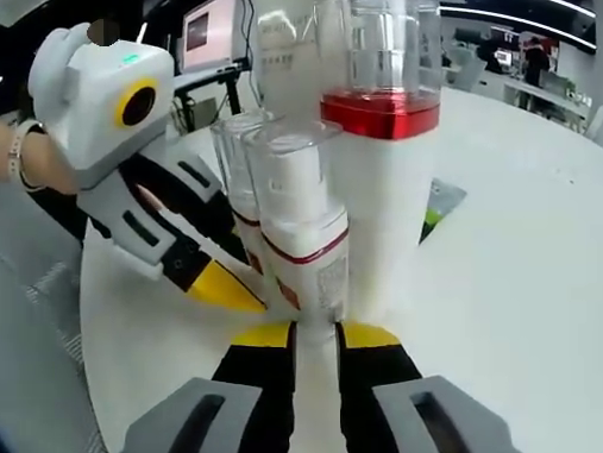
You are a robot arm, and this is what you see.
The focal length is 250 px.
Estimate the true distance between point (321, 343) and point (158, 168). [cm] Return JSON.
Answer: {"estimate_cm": 15.0}
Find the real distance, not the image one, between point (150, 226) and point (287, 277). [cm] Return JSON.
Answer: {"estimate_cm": 8.5}
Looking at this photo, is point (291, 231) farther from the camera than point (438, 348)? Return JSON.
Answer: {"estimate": false}
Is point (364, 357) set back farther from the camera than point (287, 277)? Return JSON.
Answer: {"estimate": false}
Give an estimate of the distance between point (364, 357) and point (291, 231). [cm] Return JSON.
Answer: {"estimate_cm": 5.2}
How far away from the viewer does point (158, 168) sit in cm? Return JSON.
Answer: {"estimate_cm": 14.2}
